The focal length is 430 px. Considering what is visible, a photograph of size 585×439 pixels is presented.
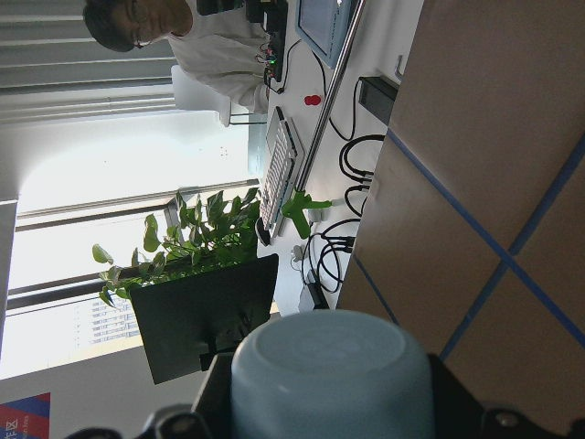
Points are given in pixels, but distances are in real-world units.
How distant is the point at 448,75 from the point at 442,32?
0.146ft

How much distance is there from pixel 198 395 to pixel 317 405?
42 mm

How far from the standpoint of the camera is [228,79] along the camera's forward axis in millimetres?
1479

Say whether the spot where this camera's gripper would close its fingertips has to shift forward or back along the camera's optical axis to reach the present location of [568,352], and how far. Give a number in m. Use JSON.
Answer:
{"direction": "forward", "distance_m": 0.208}

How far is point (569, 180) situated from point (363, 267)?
39.2 centimetres

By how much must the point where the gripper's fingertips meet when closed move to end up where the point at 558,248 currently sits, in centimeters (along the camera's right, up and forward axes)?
(21.3, 3.3, 20.1)

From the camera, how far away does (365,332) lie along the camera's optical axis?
129mm

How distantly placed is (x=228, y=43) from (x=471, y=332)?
120.8 cm

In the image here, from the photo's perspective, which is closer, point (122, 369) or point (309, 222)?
point (309, 222)

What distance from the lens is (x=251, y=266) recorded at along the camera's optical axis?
0.925m

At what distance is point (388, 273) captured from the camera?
631 mm

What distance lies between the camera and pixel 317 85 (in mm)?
925

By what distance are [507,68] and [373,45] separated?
359mm

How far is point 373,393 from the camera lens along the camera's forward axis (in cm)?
10.3

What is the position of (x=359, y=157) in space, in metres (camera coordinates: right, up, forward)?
(0.122, 0.115, 0.795)

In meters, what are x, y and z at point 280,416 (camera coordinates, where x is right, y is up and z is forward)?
(-0.003, -0.048, 0.104)

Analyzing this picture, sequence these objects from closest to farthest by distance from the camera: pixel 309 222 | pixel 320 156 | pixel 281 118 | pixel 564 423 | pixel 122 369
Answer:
pixel 564 423
pixel 320 156
pixel 309 222
pixel 281 118
pixel 122 369

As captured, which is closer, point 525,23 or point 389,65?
point 525,23

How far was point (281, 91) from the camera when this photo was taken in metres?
1.135

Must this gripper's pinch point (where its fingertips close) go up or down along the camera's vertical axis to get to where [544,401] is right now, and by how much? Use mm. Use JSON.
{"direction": "down", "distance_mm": 115}

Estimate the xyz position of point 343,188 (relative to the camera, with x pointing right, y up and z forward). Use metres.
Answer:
(0.102, 0.064, 0.891)

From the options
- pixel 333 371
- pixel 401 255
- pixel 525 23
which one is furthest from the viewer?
pixel 401 255

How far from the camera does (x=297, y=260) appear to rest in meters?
1.212

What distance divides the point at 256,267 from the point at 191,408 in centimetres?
82.2

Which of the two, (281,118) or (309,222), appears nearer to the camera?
(309,222)

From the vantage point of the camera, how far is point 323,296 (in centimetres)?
108.8

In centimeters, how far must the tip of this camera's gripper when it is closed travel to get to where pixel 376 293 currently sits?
53.2
